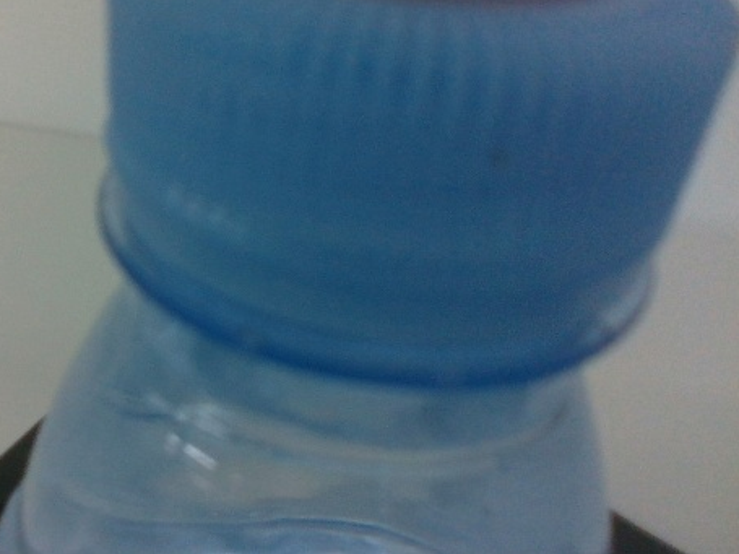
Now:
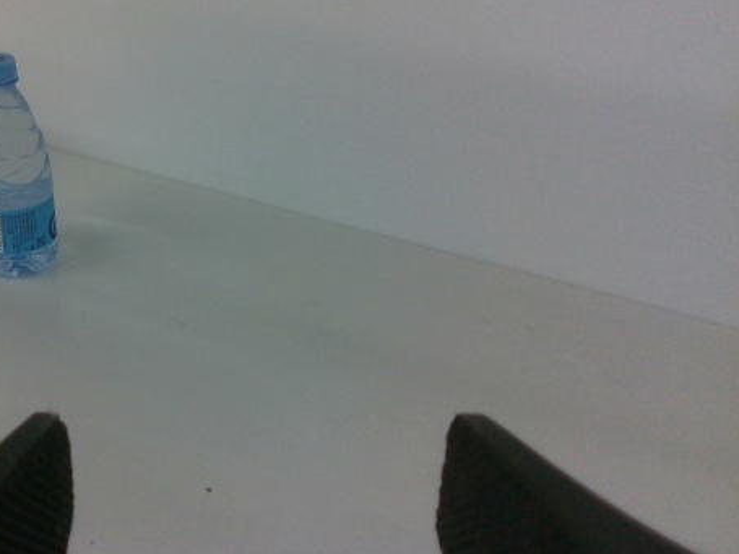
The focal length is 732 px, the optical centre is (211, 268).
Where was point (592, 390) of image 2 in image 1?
out of view
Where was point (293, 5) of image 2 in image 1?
out of view
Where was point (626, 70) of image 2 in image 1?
out of view
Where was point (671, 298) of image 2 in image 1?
out of view
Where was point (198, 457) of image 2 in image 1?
out of view
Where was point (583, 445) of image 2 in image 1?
out of view
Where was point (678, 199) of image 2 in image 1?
out of view
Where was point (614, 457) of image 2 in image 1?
out of view
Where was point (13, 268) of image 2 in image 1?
out of view
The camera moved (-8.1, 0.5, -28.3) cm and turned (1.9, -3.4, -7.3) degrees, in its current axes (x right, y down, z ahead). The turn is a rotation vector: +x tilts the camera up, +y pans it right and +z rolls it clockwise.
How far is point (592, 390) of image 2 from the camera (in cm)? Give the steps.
Match in image 1: out of view, so can't triangulate
Depth ~ 49.1 cm
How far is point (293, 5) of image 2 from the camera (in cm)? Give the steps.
Match in image 1: out of view, so can't triangulate
Depth ~ 59.9 cm
